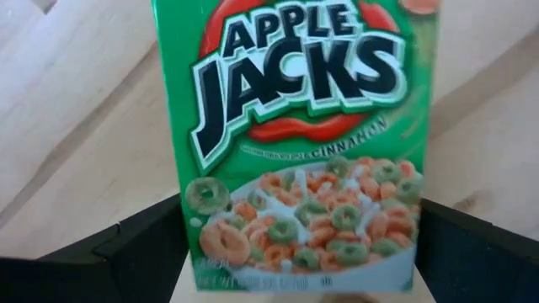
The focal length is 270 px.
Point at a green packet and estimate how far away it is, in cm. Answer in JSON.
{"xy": [298, 76], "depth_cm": 7.2}
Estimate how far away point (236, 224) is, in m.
0.083
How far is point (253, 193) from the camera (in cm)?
8.1
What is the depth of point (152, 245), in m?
0.074
